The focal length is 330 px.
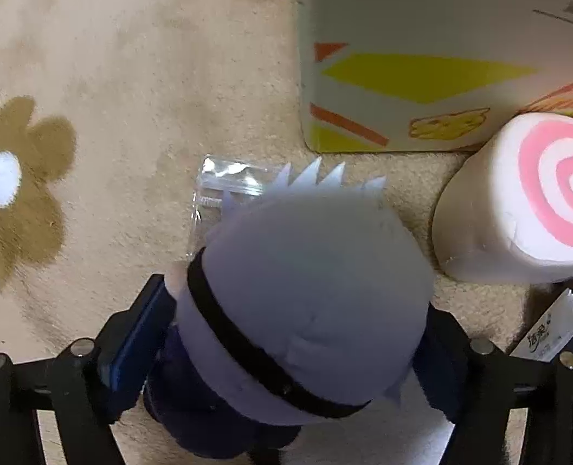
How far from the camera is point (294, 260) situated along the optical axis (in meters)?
0.077

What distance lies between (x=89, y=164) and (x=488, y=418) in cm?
17.2

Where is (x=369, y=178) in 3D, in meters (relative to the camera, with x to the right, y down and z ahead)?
(0.033, -0.021, 0.128)

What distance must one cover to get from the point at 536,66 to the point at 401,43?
3.9cm

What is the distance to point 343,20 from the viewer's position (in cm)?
5.2

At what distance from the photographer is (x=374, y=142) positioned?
0.378 ft

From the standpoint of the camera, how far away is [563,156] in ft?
0.241

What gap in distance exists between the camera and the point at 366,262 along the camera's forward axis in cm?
7.9

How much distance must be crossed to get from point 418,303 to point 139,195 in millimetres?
114

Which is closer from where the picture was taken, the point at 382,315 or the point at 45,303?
the point at 382,315

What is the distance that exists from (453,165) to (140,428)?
175 millimetres

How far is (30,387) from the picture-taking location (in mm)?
60

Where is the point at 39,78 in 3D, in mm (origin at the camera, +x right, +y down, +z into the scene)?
(-150, -87, 145)

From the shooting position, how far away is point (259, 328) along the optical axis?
0.073 m

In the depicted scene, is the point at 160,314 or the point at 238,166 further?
the point at 238,166

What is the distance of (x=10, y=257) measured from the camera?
0.127 metres

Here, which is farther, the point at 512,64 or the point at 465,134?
the point at 465,134

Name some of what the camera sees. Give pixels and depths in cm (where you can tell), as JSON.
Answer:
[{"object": "clear plastic bag", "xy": [227, 184]}, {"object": "pink-swirl roll cushion", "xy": [547, 200], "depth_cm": 7.2}, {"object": "grey-haired plush doll", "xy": [303, 314], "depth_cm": 7.3}, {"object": "flowered beige carpet", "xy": [70, 54], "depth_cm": 14.6}]
